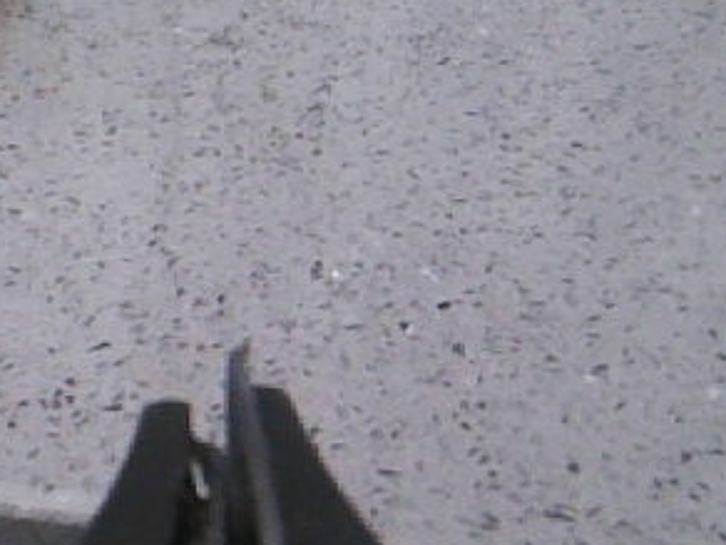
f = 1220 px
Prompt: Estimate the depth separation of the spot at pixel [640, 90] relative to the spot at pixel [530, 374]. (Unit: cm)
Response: 8.1

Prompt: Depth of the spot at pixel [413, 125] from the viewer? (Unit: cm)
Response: 27.3

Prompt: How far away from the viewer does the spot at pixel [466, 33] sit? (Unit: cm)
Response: 31.0

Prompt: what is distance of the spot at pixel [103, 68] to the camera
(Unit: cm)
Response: 27.6

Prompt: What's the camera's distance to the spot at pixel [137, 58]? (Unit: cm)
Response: 28.2

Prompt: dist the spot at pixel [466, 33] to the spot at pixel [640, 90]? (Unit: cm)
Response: 4.4

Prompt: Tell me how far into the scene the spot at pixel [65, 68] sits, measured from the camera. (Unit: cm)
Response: 27.4

